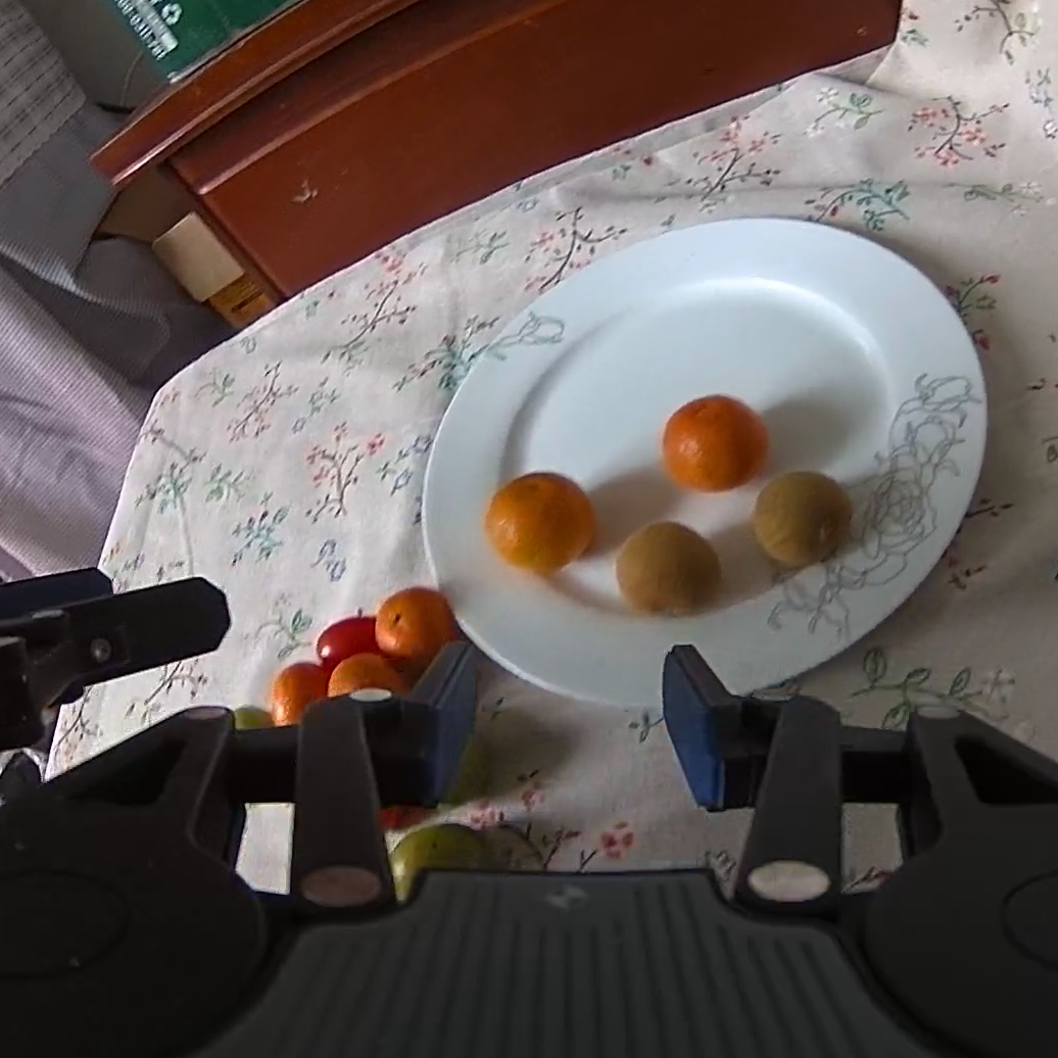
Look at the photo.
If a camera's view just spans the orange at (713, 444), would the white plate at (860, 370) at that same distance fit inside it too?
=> no
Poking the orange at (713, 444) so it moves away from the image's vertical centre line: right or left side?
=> left
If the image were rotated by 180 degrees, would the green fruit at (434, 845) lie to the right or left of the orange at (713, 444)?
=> right
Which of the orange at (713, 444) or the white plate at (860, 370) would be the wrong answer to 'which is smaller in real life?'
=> the white plate
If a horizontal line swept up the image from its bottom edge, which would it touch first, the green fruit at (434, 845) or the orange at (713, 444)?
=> the green fruit
